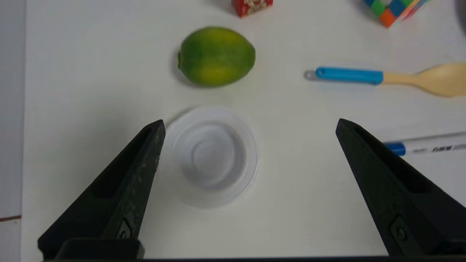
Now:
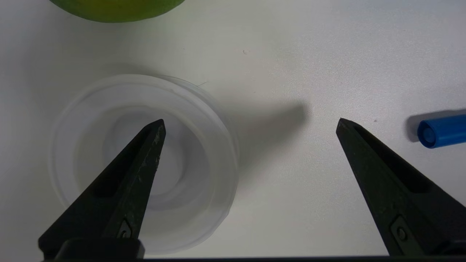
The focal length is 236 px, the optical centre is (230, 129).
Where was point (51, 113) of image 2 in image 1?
hidden
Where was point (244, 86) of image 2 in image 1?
[276, 122]
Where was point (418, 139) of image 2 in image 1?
hidden
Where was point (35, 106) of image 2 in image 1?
hidden
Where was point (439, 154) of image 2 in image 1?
hidden
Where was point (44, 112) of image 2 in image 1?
hidden
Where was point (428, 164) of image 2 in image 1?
hidden
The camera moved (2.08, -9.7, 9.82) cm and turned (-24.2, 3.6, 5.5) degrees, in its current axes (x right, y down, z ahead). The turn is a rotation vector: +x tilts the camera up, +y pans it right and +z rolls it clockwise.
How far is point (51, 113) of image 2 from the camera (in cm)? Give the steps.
In image 1: hidden, so can't triangulate
Depth by eye ≈ 16.1 cm
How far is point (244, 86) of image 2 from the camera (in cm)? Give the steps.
In image 1: (276, 122)
Lens distortion: small
Corrected for the turn = (276, 122) rotated by (24.2, -3.6, -5.5) degrees = (259, 11)
Disparity in y = 11 - 86 = -75 px
Pixels from centre = 11 - 129 = -118 px
Depth = (focal length · move down - pixels from centre · move ahead) / disparity = (236 · (-9.7) - (-118) · 9.82) / (-75) = (-2289.2 - (-1158.76)) / (-75) = -1130.44 / (-75) = 15.1 cm
